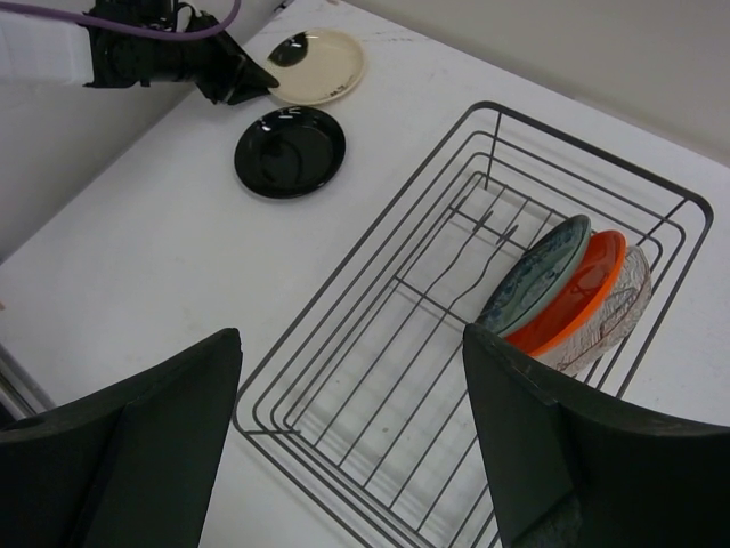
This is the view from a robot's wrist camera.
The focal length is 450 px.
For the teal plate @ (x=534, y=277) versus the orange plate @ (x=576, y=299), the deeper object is the teal plate.
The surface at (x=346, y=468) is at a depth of 44.6 centimetres.
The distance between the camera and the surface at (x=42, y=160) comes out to 60.2 centimetres.
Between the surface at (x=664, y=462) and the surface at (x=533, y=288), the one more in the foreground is the surface at (x=664, y=462).
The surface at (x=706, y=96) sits 50.4 centimetres from the camera.
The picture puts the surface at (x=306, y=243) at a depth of 55.2 centimetres.
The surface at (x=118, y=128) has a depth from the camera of 66.2 centimetres.
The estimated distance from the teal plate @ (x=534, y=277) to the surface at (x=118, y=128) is 61.8 centimetres.
